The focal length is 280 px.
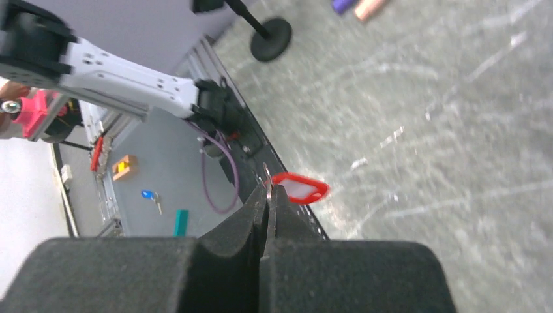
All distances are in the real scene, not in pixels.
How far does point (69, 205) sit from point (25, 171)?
1.550ft

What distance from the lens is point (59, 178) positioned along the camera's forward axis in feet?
8.516

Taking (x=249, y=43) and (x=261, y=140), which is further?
(x=249, y=43)

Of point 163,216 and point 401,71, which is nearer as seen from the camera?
point 401,71

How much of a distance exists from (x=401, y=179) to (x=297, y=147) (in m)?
0.205

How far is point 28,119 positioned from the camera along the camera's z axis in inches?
45.72

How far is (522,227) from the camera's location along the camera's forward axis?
1.227ft

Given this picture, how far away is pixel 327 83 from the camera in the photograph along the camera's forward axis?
567mm

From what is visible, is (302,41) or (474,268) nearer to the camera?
(474,268)

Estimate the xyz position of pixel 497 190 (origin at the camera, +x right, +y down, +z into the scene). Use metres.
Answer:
(0.305, 0.050, 0.395)

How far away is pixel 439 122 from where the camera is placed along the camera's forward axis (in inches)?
17.73

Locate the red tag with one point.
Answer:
(300,188)

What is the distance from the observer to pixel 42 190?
2416mm

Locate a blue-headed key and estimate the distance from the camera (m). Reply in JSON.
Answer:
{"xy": [149, 195], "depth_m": 0.750}

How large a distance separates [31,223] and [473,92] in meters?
2.908

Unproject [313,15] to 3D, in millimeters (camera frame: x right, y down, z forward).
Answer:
(70, -306, 619)

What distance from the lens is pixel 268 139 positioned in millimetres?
611

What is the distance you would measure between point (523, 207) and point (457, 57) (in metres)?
0.246

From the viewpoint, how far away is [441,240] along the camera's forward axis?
1.364ft
